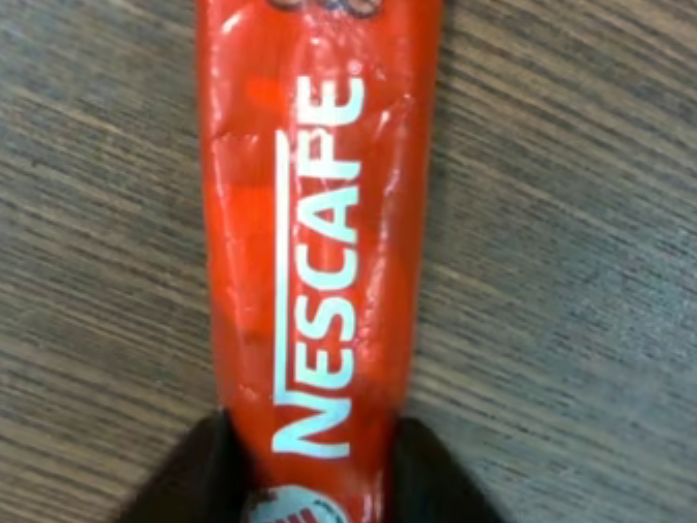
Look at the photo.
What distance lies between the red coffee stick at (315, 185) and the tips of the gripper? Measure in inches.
about 1.6 inches
